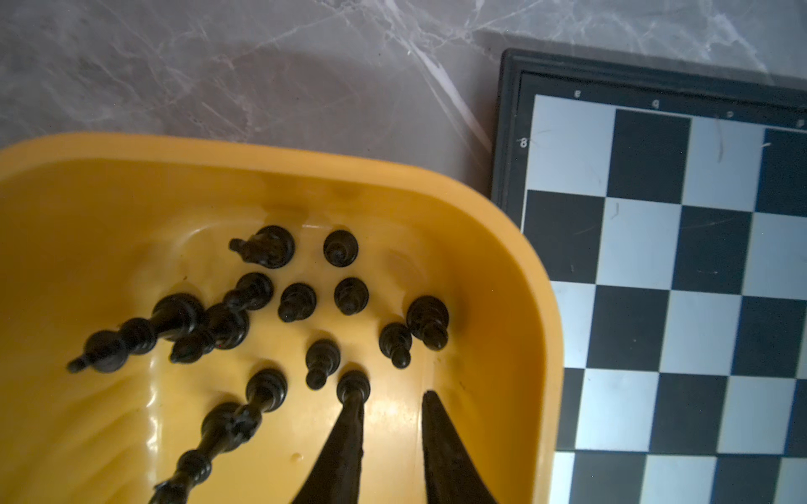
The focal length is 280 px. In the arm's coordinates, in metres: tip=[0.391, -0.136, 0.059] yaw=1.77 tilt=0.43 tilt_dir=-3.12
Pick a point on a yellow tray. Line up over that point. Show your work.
Yellow tray: pixel (436, 183)
Spot straight below the gripper: (384, 355)
Error right in the image: about 0.009 m
Error up in the image: about 0.066 m
Image right, in the arm's axes = (cos(yaw), sin(yaw)) = (cos(1.77), sin(1.77)) = (-0.198, 0.980)
Image up, in the arm's axes = (-sin(yaw), cos(yaw)) = (-0.980, -0.198)
Move = error right * image right + error up * image up = 0.009 * (-0.198, 0.980) + 0.066 * (-0.980, -0.198) = (-0.066, -0.004) m
Target = tip + move = (0.391, -0.136) + (-0.066, -0.004) = (0.325, -0.140) m
Distance to move = sqrt((-0.066)^2 + (-0.004)^2) = 0.066 m
Lined up before moving (within 0.02 m)? 0.066 >= 0.02, so no
